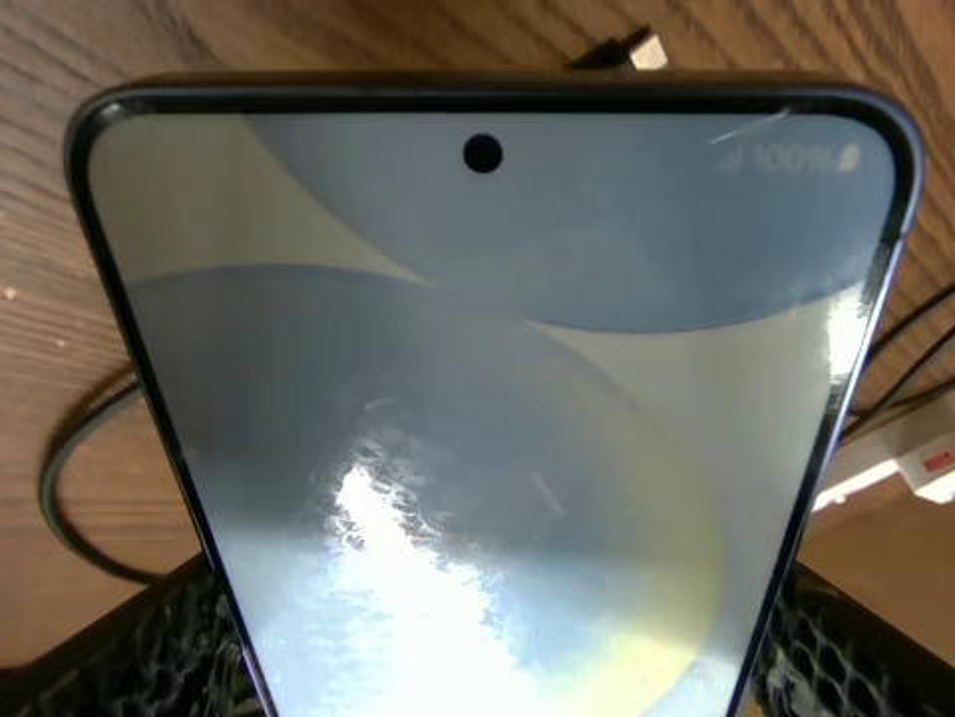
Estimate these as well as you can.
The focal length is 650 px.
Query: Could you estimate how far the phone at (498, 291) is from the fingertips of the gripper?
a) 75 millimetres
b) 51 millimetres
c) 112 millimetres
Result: b) 51 millimetres
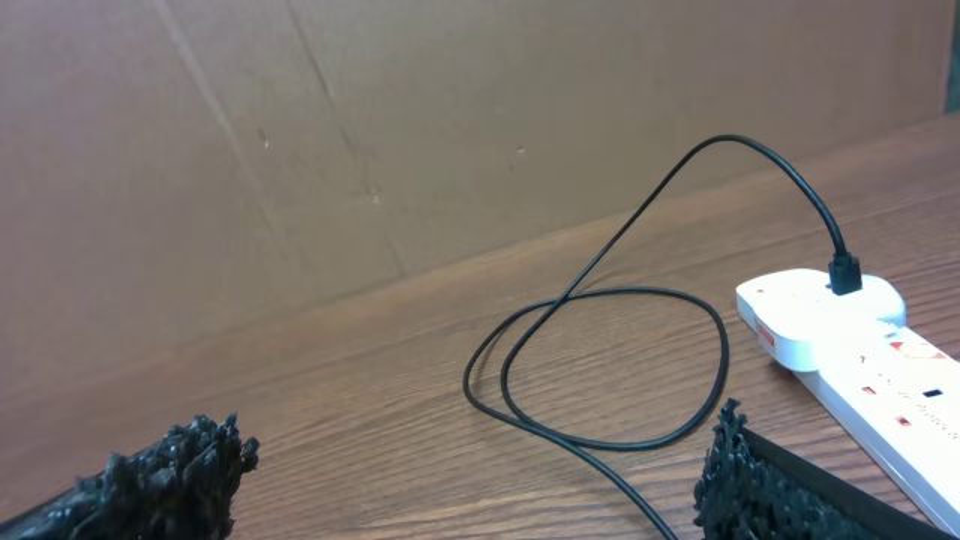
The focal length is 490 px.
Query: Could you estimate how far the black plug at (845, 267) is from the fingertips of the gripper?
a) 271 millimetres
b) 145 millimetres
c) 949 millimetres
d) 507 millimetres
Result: a) 271 millimetres
